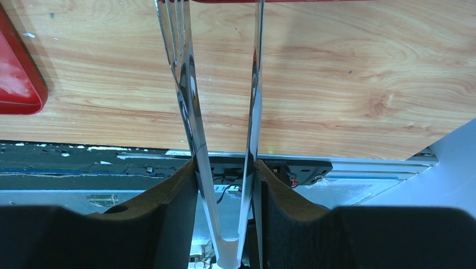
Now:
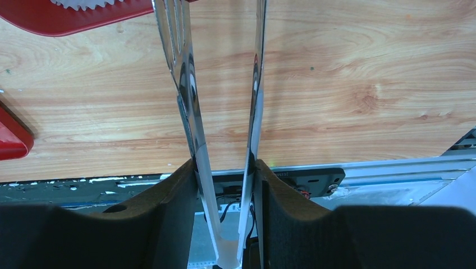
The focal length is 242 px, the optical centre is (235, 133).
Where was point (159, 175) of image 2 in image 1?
[166, 151]
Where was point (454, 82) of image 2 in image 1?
[443, 103]
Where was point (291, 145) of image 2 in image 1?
[300, 137]
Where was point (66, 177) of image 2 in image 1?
[63, 141]
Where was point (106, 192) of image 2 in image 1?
[101, 162]
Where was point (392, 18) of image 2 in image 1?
[428, 42]
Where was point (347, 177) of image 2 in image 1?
[332, 170]
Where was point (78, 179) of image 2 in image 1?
[76, 145]
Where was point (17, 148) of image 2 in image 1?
[22, 103]
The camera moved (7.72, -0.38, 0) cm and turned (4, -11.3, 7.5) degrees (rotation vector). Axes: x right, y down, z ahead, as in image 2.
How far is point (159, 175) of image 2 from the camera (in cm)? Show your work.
Same point in image 1: (166, 151)
Lens distortion: small
With the camera's turn undone = (166, 151) rotated by (-4, 11.3, -7.5) degrees = (219, 173)
Disparity in x = 219 − 159 = 60 px
Pixels from centre = 219 − 235 = -16 px
Depth = (focal length × move right − pixels from centre × move ahead) / disparity = (242 × 7.72 − (-16) × 0) / 60 = (1868.24 − 0) / 60 = 1868.24 / 60 = 31.1 cm
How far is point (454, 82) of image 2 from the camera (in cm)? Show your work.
Same point in image 1: (443, 103)
Lens distortion: small
With the camera's turn undone = (443, 103) rotated by (-4, 11.3, -7.5) degrees = (534, 79)
Disparity in x = 534 − 454 = 80 px
Pixels from centre = 534 − 235 = 299 px
Depth = (focal length × move right − pixels from centre × move ahead) / disparity = (242 × 7.72 − 299 × 0) / 80 = (1868.24 − 0) / 80 = 1868.24 / 80 = 23.4 cm
